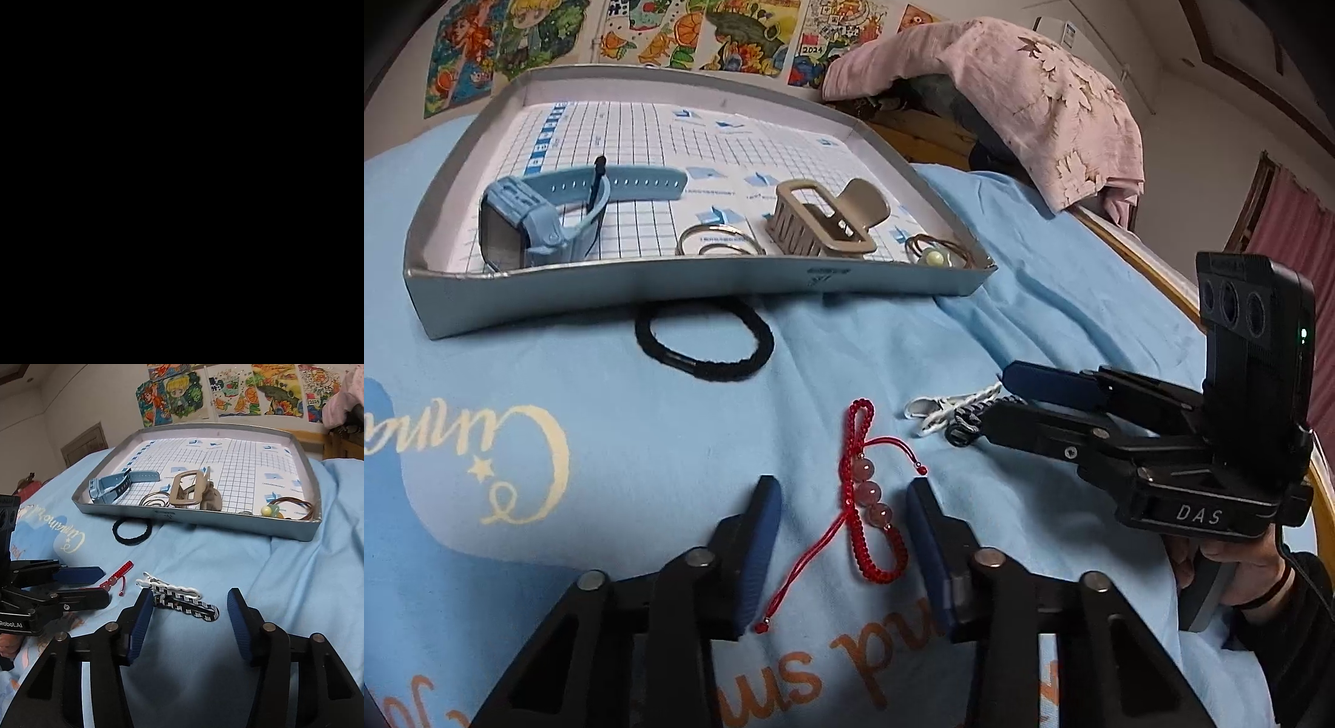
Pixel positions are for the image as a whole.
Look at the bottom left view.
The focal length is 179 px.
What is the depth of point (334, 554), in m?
0.124
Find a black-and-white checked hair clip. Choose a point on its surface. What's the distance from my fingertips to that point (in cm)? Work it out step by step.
Where the fingertips would meet: pixel (190, 596), depth ≈ 12.9 cm
Black-and-white checked hair clip: pixel (184, 602), depth ≈ 11.9 cm
Forward = object depth - fingertip depth = 11.9 - 12.9 = -1.0 cm
Right of the fingertips ≈ -0.4 cm
Down from the fingertips ≈ 0.2 cm
Straight-line distance = √(forward² + right² + down²) = √((-1.0)² + (-0.4)² + 0.2²) = 1.1 cm
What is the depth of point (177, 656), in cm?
9.8
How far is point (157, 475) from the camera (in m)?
0.253
